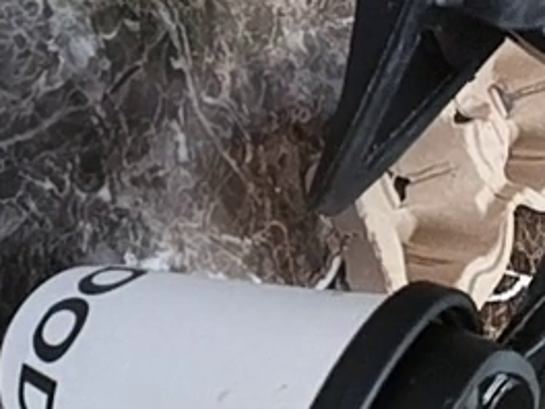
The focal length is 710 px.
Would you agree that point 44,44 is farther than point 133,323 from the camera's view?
Yes

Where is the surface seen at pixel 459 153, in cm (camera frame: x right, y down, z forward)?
(8.4, -2.1, 31.2)

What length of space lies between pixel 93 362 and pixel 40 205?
8.1cm

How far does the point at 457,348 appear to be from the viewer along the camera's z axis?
126mm

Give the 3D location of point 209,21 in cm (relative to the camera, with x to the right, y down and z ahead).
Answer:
(-2.5, -7.3, 27.6)

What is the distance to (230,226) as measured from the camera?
269mm

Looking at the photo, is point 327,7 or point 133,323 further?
point 327,7

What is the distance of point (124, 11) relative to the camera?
0.825 ft

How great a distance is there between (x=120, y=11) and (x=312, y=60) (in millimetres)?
95

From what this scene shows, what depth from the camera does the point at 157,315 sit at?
0.158 meters

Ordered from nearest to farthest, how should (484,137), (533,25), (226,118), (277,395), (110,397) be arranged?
(533,25)
(277,395)
(110,397)
(226,118)
(484,137)

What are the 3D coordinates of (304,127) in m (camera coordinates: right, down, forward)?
(0.014, -0.033, 0.301)

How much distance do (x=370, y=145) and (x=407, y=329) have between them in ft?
0.264

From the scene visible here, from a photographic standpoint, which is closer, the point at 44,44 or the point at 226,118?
the point at 44,44

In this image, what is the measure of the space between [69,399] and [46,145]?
0.097 metres

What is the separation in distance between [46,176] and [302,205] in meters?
0.112

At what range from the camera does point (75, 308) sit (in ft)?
0.577

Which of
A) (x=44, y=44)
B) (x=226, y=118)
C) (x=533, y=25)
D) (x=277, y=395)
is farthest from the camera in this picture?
(x=226, y=118)

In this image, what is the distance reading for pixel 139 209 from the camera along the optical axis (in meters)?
0.245

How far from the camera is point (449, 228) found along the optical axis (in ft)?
1.057

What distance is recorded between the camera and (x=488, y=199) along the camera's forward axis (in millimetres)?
324

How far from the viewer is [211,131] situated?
269 mm

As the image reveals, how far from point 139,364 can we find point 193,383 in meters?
0.017
